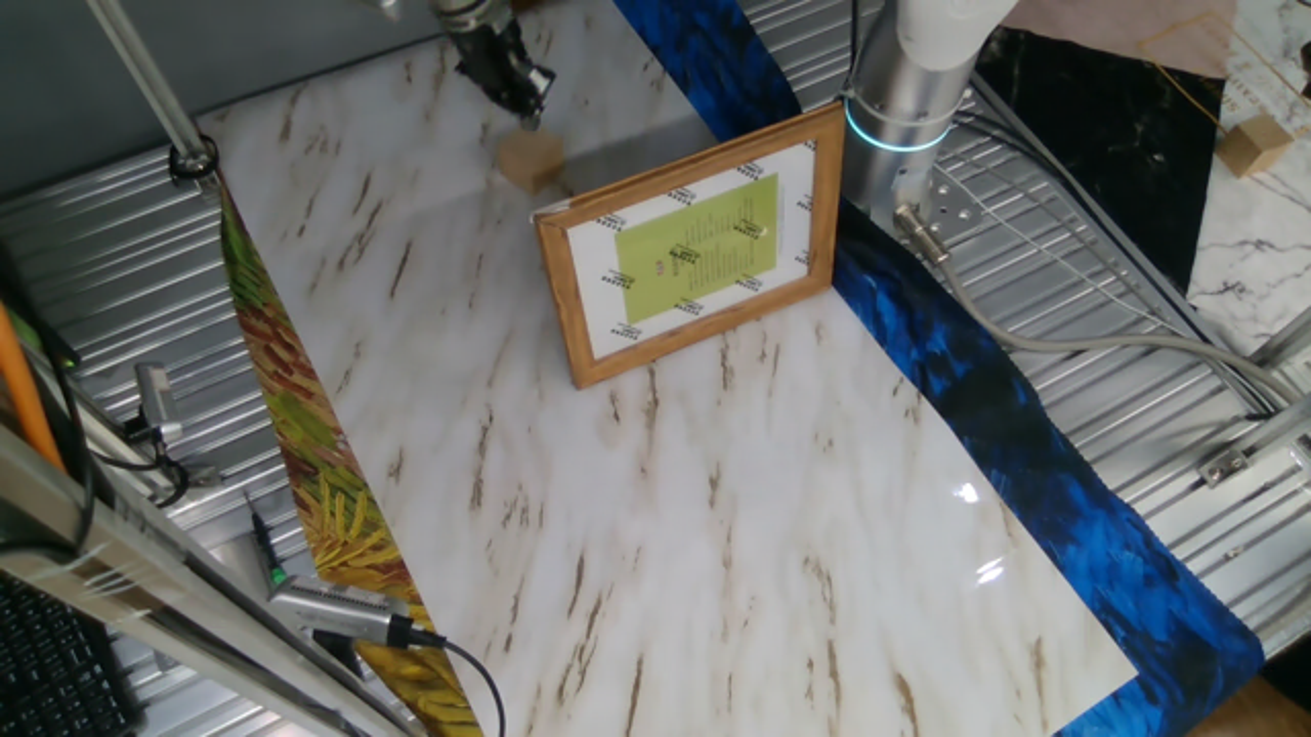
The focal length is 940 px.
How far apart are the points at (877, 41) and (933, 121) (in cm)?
11.4
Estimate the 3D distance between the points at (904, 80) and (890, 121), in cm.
6.1
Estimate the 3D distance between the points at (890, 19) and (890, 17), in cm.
0.2
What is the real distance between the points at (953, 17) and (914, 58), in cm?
6.4
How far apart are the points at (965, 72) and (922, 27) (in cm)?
10.1
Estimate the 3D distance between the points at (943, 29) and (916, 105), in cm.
10.7
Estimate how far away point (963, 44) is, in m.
0.94
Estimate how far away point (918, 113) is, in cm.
102.4
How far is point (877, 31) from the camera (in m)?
0.99
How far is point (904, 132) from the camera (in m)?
1.05
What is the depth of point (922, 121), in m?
1.04
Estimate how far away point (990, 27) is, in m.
0.92
